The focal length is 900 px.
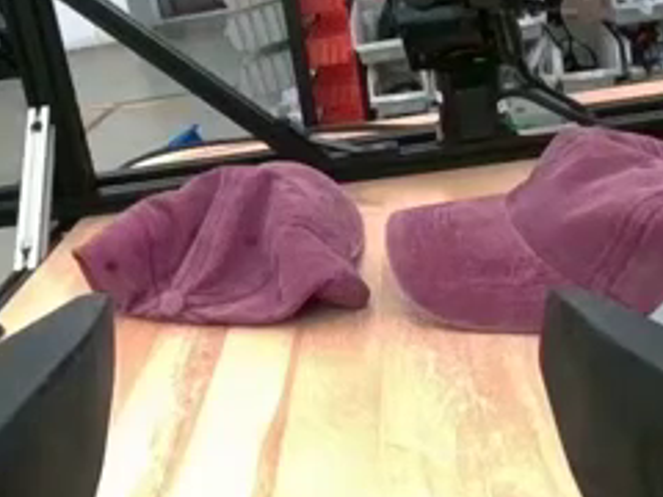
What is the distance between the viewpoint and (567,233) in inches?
19.52

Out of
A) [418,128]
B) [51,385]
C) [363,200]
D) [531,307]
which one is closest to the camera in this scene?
[51,385]

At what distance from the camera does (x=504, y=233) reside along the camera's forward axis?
0.530m

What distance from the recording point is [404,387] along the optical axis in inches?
18.56

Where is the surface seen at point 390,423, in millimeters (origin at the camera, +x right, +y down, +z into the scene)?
(27, 84, 445)

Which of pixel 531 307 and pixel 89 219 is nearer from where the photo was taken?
pixel 531 307

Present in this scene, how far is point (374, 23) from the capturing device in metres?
2.453

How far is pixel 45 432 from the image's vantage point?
7.9 cm

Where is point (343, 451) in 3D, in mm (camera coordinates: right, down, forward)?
(4, 94, 429)

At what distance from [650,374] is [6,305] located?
63.2 centimetres

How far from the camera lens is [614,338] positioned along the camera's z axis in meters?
0.094

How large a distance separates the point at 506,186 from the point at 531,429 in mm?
327

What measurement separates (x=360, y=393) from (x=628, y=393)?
1.276 feet

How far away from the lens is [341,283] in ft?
1.809

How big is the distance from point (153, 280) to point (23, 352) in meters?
0.529

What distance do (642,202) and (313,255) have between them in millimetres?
192

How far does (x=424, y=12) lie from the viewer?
28.58 inches

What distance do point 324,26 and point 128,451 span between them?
2.656m

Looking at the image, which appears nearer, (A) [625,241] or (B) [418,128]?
(A) [625,241]

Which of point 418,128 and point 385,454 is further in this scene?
point 418,128

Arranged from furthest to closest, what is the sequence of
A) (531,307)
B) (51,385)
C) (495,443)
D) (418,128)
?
(418,128)
(531,307)
(495,443)
(51,385)

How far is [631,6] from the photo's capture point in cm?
236.4

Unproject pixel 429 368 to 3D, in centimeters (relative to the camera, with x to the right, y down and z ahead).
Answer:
(5.0, 6.2, 48.5)
